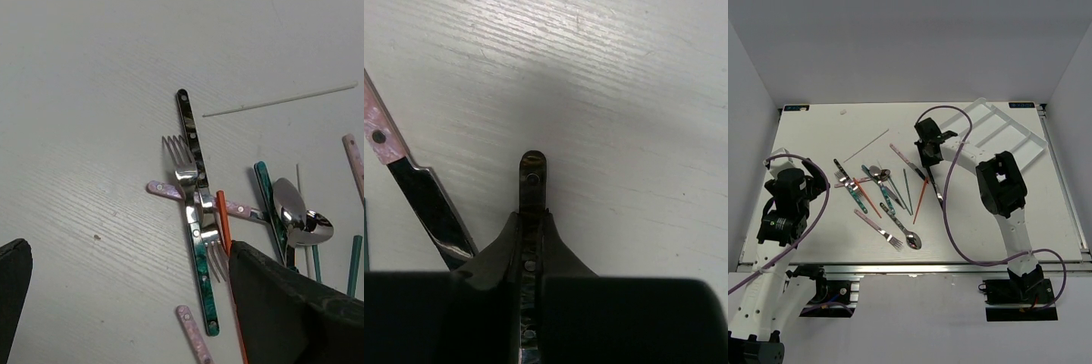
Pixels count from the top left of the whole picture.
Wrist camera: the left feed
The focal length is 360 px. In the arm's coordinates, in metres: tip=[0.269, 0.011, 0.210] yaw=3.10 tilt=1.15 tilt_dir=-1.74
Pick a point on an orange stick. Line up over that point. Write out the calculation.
Orange stick: at (224, 223)
Spot straight below the gripper: (77, 275)
Gap right in the picture ≈ 0.145 m
Gap up in the picture ≈ 0.055 m
Picture right, in the arm's axes = (cos(yaw), sin(yaw)) = (cos(3.10), sin(3.10)) = (-0.999, 0.042)
Picture up, in the arm's axes = (-sin(yaw), cos(yaw)) = (-0.042, -0.999)
Move = gap right * picture right + gap up * picture up = 0.145 * (-0.999, 0.042) + 0.055 * (-0.042, -0.999) = (-0.147, -0.049) m
Goal = tip + move = (0.269, 0.011) + (-0.147, -0.049) = (0.122, -0.038) m
Distance to move = sqrt((-0.147)^2 + (-0.049)^2) = 0.155 m
Lined up before the move (within 0.02 m)? 0.155 >= 0.02, so no
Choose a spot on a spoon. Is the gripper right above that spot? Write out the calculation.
Spoon: at (299, 219)
Spot straight below the gripper: (77, 275)
Gap right in the picture ≈ 0.229 m
Gap up in the picture ≈ 0.062 m
Picture right, in the arm's axes = (cos(yaw), sin(yaw)) = (cos(3.10), sin(3.10)) = (-0.999, 0.042)
Picture up, in the arm's axes = (-sin(yaw), cos(yaw)) = (-0.042, -0.999)
Move = gap right * picture right + gap up * picture up = 0.229 * (-0.999, 0.042) + 0.062 * (-0.042, -0.999) = (-0.231, -0.052) m
Goal = tip + move = (0.269, 0.011) + (-0.231, -0.052) = (0.038, -0.041) m
Distance to move = sqrt((-0.231)^2 + (-0.052)^2) = 0.237 m
Lined up (within 0.02 m)? 0.237 >= 0.02, so no
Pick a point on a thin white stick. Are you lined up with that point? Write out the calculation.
Thin white stick: at (281, 99)
Spot straight below the gripper: (77, 275)
Gap right in the picture ≈ 0.233 m
Gap up in the picture ≈ 0.215 m
Picture right, in the arm's axes = (cos(yaw), sin(yaw)) = (cos(3.10), sin(3.10)) = (-0.999, 0.042)
Picture up, in the arm's axes = (-sin(yaw), cos(yaw)) = (-0.042, -0.999)
Move = gap right * picture right + gap up * picture up = 0.233 * (-0.999, 0.042) + 0.215 * (-0.042, -0.999) = (-0.242, -0.205) m
Goal = tip + move = (0.269, 0.011) + (-0.242, -0.205) = (0.027, -0.194) m
Distance to move = sqrt((-0.242)^2 + (-0.205)^2) = 0.317 m
Lined up (within 0.02 m)? 0.317 >= 0.02, so no
